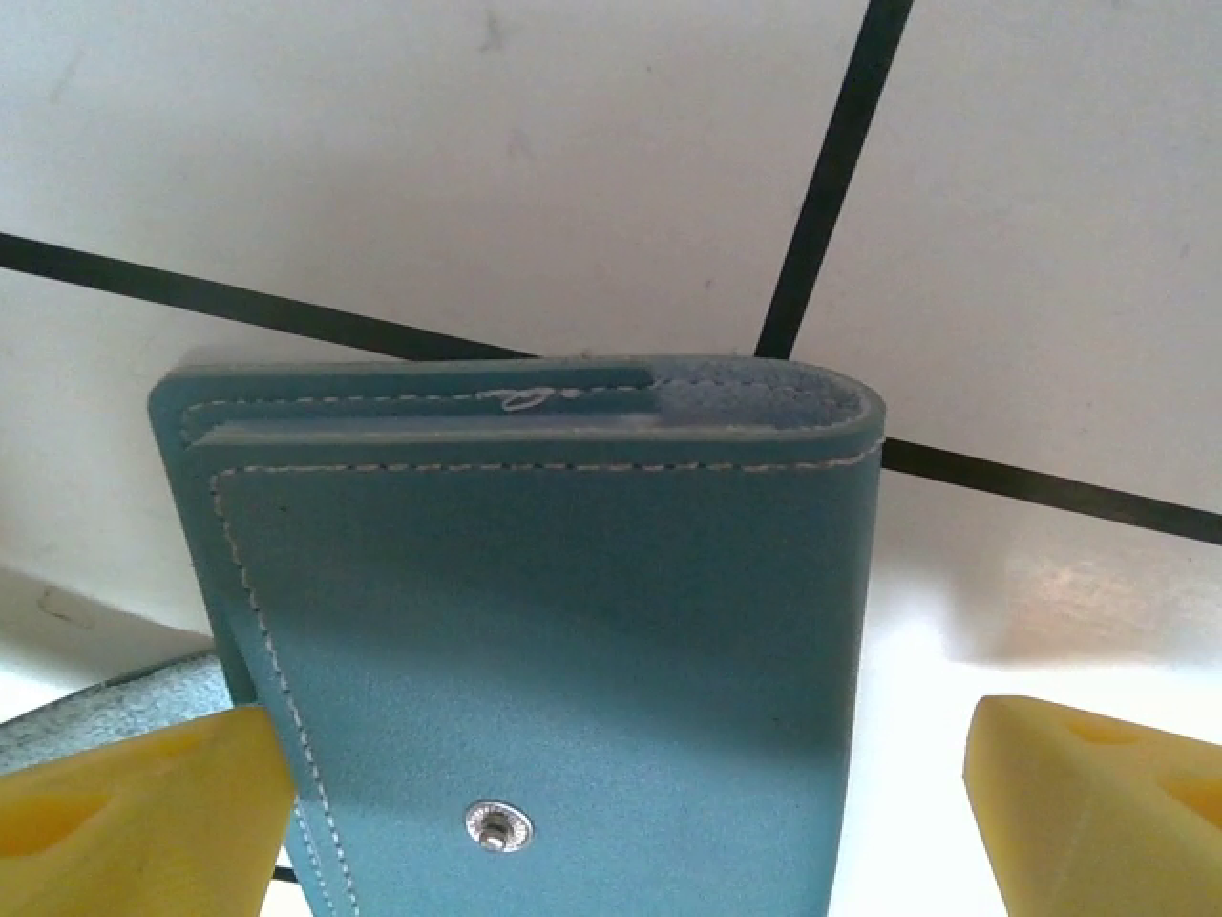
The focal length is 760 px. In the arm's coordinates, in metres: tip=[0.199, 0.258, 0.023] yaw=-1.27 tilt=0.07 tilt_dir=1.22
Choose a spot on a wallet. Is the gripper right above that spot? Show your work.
Wallet: pixel (537, 606)
Spot straight below the gripper: (627, 745)
Error right in the image ≈ -0.009 m
Error up in the image ≈ 0.026 m
Image right, in the arm's axes = (cos(yaw), sin(yaw)) = (cos(-1.27), sin(-1.27)) = (0.296, -0.955)
Image up, in the arm's axes = (-sin(yaw), cos(yaw)) = (0.955, 0.296)
Move = error right × image right + error up × image up = -0.009 × (0.296, -0.955) + 0.026 × (0.955, 0.296) = (0.022, 0.016) m
Target = tip + move = (0.199, 0.258) + (0.022, 0.016) = (0.221, 0.274) m
Distance to move = √(0.022² + 0.016²) = 0.027 m
Lined up (within 0.02 m)? 0.027 ≥ 0.02, so no
